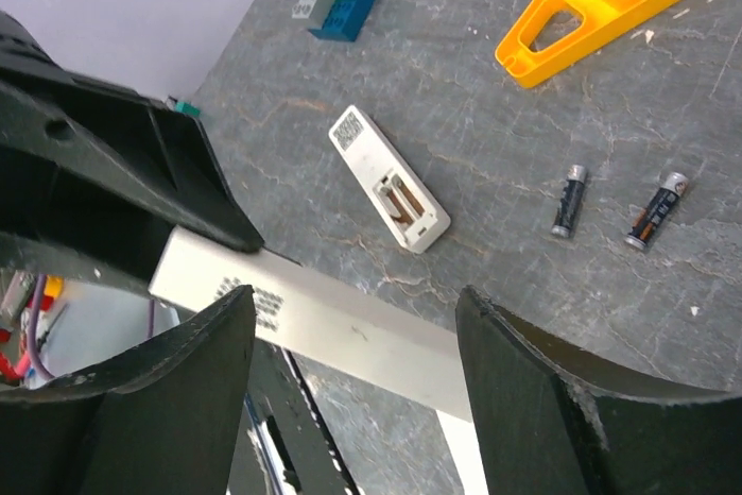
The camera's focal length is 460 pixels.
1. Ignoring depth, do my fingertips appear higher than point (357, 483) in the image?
yep
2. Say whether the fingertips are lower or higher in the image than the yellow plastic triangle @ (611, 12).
lower
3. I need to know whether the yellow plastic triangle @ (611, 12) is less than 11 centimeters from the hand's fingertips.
nope
